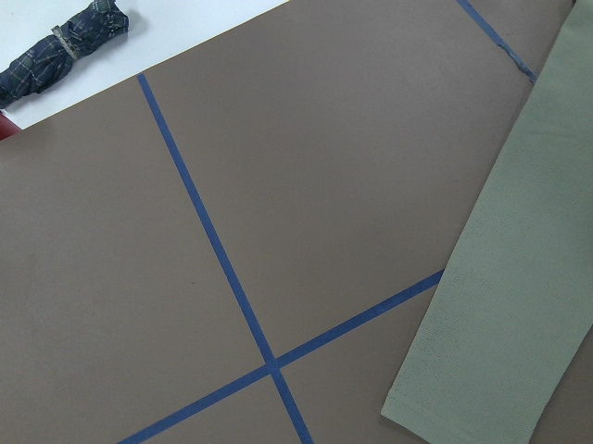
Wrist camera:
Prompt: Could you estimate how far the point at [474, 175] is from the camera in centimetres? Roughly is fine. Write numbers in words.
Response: Forty-six centimetres.

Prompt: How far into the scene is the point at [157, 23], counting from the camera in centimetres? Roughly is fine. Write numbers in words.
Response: Seventy centimetres.

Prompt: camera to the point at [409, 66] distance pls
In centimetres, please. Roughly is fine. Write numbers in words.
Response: Fifty-one centimetres.

